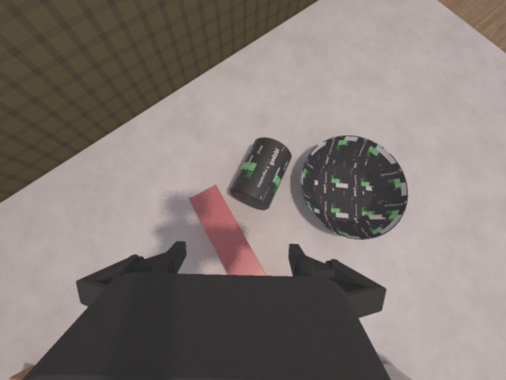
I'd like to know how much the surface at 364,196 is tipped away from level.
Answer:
0°
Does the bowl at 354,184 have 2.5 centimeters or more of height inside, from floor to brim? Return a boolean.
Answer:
true
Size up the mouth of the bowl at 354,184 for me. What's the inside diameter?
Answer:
18.3 centimeters
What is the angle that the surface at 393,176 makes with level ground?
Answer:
56°
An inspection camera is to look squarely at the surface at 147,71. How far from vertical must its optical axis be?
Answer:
90°
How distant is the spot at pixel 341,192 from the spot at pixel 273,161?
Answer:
15.8 centimeters
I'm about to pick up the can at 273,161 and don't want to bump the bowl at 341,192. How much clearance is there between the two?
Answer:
2.5 centimeters
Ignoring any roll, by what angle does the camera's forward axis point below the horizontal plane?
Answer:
75°
